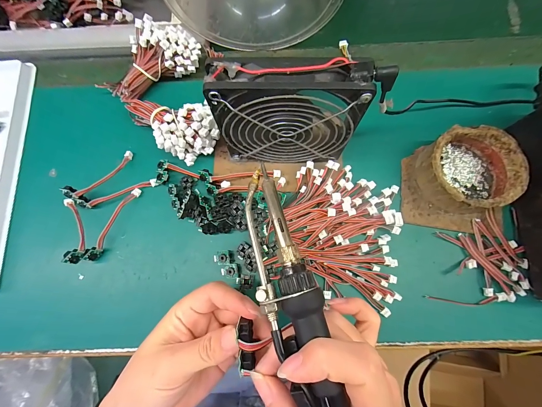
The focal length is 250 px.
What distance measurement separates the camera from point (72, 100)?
321 millimetres

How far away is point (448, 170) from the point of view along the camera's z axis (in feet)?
0.876

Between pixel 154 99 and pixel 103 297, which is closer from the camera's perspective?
pixel 103 297

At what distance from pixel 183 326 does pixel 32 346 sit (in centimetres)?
20.0

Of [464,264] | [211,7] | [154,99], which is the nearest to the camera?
[464,264]

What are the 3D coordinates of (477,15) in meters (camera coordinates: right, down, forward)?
(0.273, -0.248, 0.329)

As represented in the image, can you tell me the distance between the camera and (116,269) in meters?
0.267

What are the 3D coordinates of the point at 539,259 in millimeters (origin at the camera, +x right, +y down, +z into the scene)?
(256, 53, 237)

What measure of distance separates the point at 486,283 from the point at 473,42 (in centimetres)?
29.2

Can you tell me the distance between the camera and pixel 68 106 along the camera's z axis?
1.043 feet

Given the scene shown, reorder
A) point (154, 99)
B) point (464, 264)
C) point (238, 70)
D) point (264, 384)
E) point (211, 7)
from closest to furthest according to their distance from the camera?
1. point (264, 384)
2. point (238, 70)
3. point (464, 264)
4. point (211, 7)
5. point (154, 99)

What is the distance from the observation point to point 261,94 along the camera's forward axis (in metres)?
0.171

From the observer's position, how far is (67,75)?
0.324m

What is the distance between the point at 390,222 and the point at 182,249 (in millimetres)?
217

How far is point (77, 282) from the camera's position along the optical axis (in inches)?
10.36

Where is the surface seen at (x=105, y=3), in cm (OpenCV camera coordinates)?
(-22.6, -27.3, 34.0)

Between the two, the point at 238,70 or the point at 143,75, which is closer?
the point at 238,70

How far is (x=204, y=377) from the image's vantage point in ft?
0.620

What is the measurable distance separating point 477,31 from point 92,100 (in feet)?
1.692

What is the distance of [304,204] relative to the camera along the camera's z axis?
265 mm

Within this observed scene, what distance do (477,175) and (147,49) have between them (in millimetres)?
386

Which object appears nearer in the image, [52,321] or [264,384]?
[264,384]

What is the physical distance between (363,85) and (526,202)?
8.80 inches
